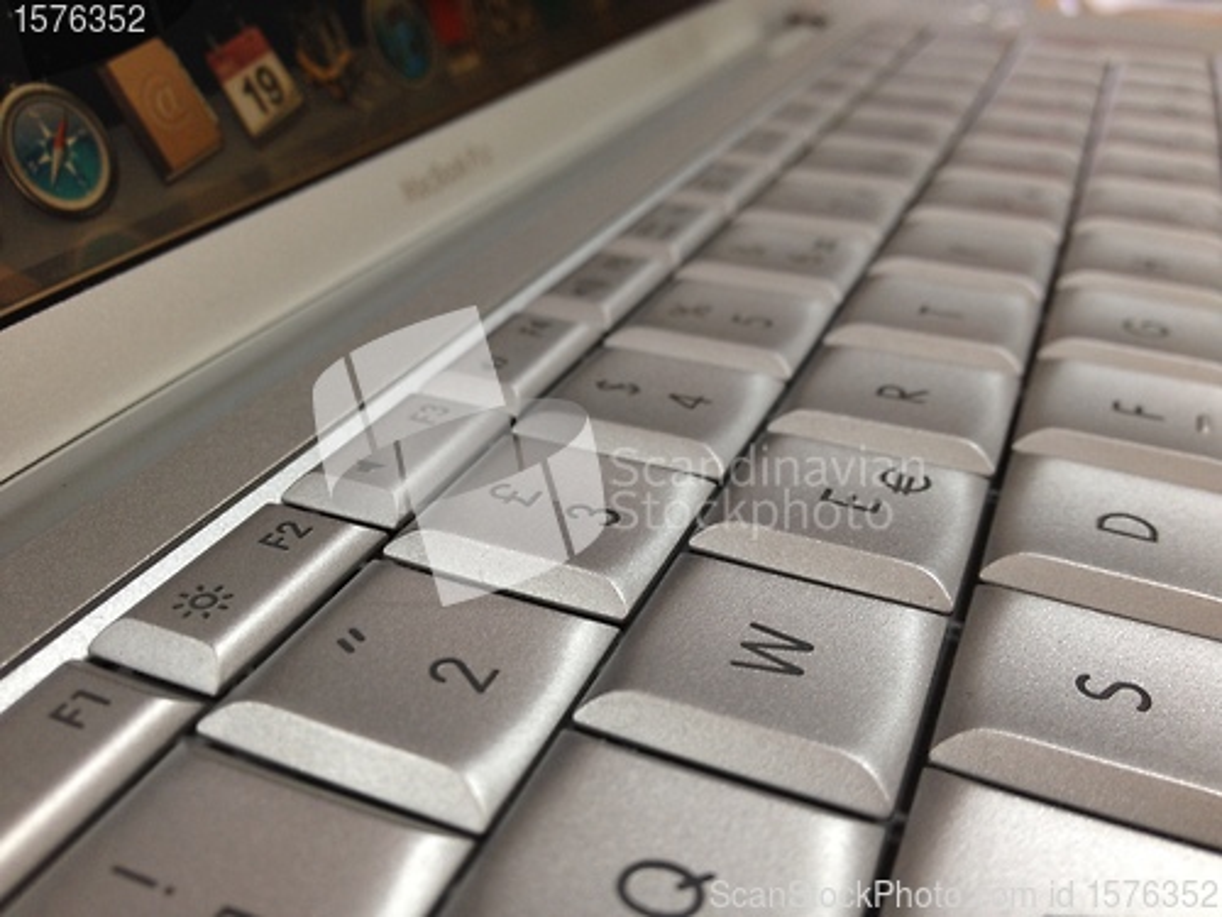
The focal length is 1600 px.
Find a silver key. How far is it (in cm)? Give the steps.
Pixel: (416, 693)
Edge pixels: (201, 722), (597, 663)
Apparent size = sqrt((597 - 201)^2 + (722 - 663)^2) = 400 px
Actual size: about 2.1 cm
Depth = focal length * actual size / apparent size = 1600 * 2.1 / 400 = 8.4 cm
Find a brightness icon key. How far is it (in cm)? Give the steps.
Pixel: (238, 597)
Edge pixels: (120, 663), (360, 526)
Apparent size = sqrt((360 - 120)^2 + (663 - 526)^2) = 276 px
Actual size: about 1.5 cm
Depth = focal length * actual size / apparent size = 1600 * 1.5 / 276 = 8.7 cm
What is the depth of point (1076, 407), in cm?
11.1
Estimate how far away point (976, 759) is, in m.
0.082
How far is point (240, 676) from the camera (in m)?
0.083
